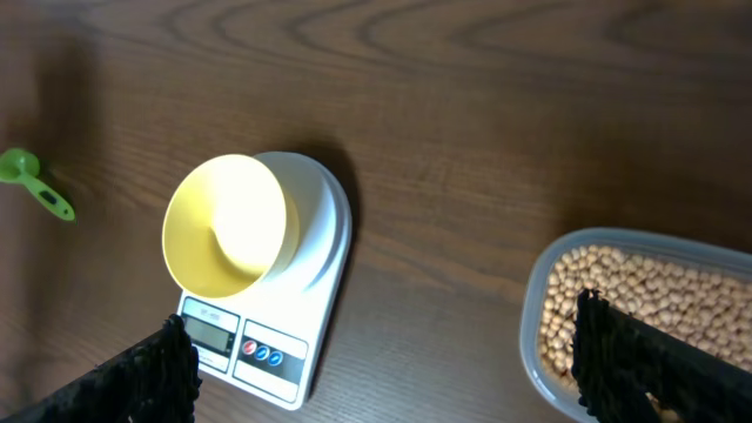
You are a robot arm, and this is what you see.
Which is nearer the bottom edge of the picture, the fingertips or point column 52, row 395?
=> point column 52, row 395
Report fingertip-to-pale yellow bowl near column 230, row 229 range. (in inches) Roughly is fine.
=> 11 inches
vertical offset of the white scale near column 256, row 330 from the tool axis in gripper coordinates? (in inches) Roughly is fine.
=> 7 inches down
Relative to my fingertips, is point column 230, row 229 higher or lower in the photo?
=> higher
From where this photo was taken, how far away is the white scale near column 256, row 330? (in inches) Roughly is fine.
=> 13 inches
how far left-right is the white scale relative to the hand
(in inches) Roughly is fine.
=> 4 inches left
